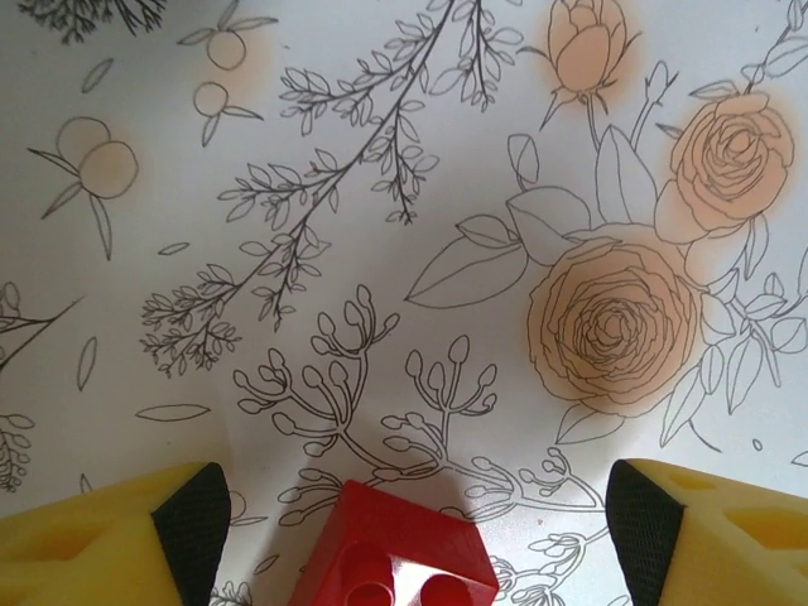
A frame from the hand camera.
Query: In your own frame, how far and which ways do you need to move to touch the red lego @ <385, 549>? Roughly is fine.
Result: Left 1 centimetre, down 1 centimetre and back 1 centimetre
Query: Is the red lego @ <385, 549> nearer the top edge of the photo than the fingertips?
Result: No
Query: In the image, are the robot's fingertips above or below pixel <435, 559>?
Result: Above
